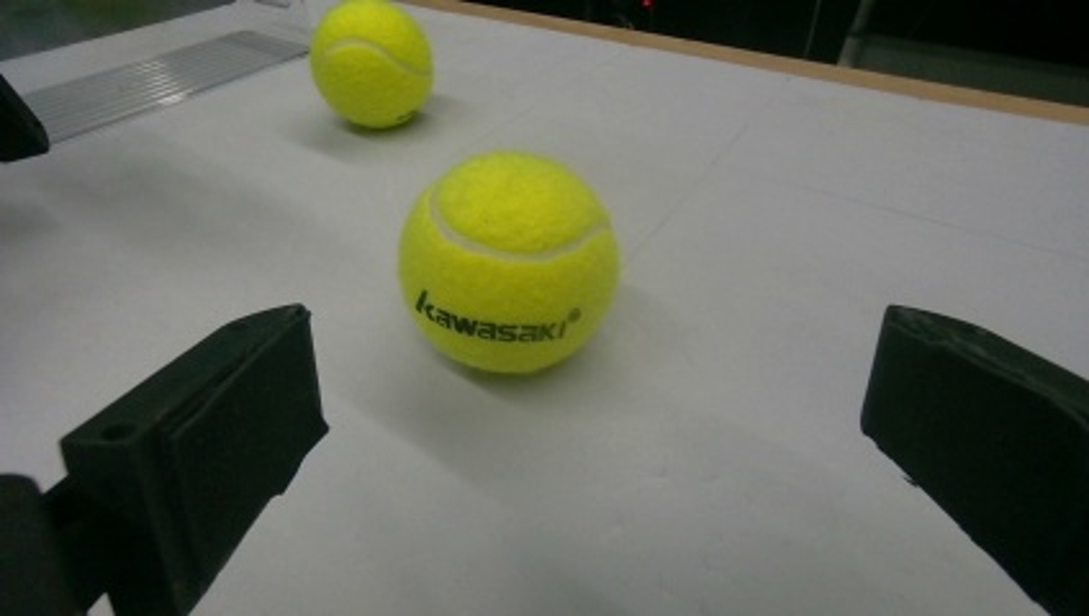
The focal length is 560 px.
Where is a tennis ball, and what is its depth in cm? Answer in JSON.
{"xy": [509, 242], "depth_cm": 14.4}
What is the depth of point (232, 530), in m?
0.067
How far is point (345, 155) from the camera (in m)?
0.299
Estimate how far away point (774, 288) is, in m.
0.213
